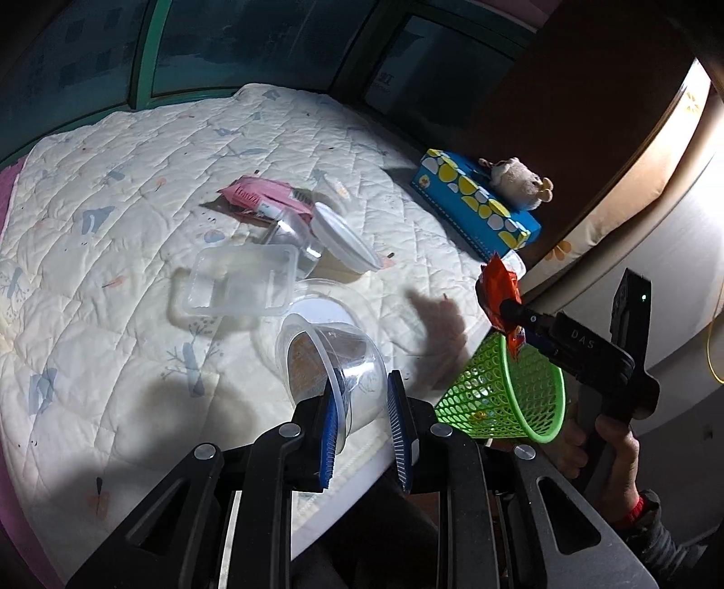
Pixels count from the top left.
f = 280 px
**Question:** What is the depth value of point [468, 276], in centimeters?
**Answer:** Roughly 39.3 centimeters.

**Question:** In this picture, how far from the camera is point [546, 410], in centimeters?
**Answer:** The depth is 49.7 centimeters.

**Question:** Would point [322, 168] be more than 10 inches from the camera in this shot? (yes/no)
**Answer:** Yes

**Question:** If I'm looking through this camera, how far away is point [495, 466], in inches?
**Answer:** 2.6 inches from the camera.

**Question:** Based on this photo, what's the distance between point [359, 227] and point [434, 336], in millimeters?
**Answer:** About 169 millimeters.

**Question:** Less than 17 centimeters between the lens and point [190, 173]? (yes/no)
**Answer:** No

